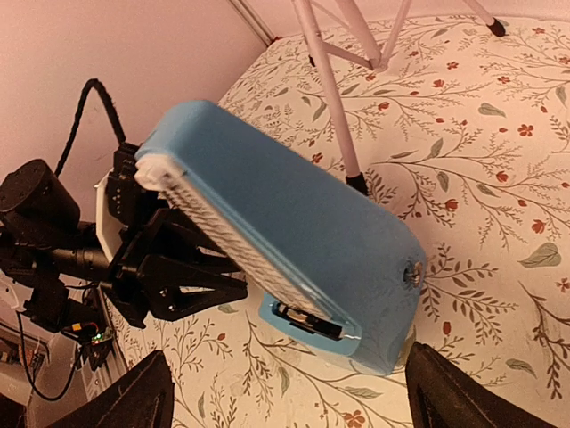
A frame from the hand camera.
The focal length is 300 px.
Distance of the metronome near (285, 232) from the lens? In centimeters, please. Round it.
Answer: 12
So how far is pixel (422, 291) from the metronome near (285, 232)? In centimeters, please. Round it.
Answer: 15
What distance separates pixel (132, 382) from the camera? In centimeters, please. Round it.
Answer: 7
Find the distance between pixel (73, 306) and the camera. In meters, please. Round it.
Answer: 0.42
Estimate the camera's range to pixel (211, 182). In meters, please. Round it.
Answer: 0.10
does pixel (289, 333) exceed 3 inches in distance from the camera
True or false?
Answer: true
